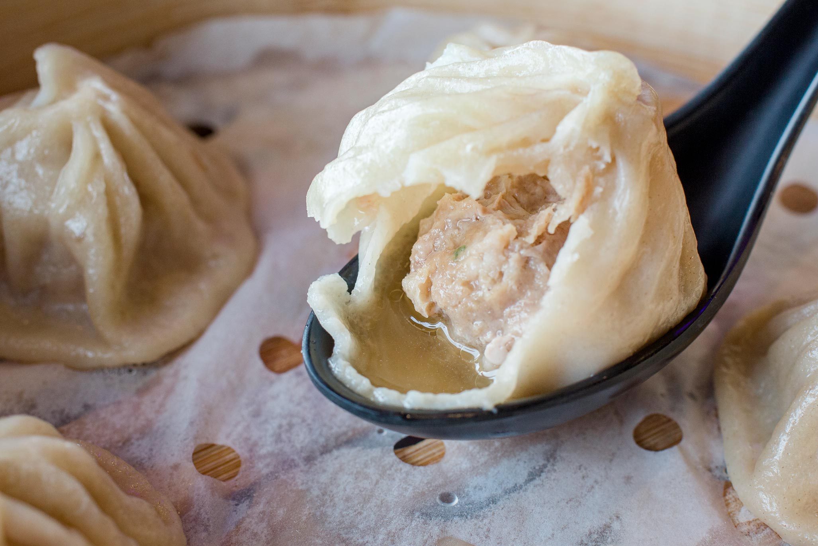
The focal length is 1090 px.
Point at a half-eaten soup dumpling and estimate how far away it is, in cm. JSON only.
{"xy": [503, 228], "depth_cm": 13.7}
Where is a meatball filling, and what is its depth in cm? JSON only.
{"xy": [488, 261], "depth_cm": 13.8}
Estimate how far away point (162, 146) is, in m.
0.183
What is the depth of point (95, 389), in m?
0.167
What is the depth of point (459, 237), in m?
0.143
